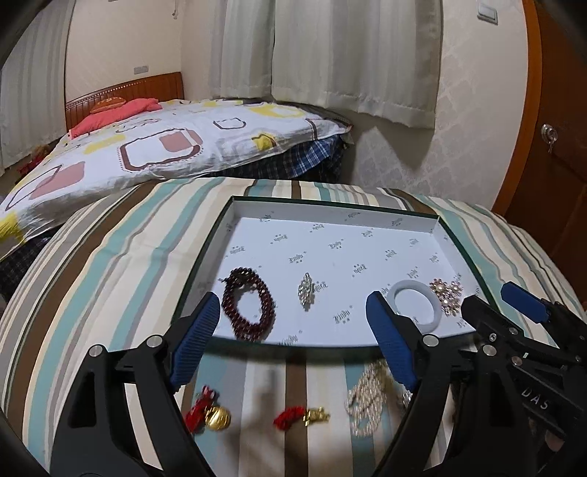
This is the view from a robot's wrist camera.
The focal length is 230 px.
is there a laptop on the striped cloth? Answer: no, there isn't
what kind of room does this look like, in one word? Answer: bedroom
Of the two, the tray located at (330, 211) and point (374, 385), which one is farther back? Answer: Comparing the tray located at (330, 211) with point (374, 385), the object at greater depth is the tray located at (330, 211).
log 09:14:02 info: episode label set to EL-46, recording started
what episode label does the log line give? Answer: EL-46
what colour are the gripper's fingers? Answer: black and blue
